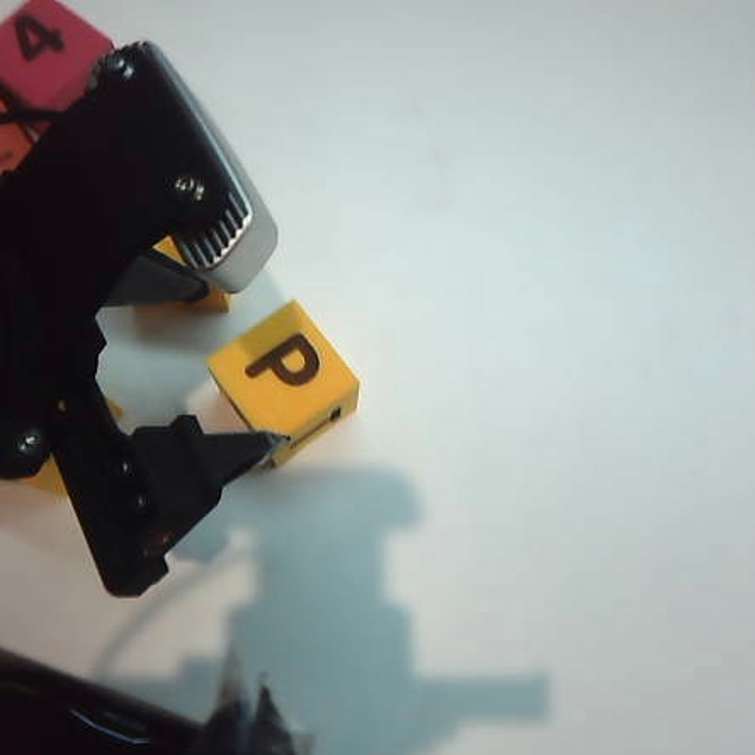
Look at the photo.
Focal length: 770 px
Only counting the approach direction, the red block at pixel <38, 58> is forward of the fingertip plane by 34.7cm.
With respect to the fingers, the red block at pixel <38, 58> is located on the left.
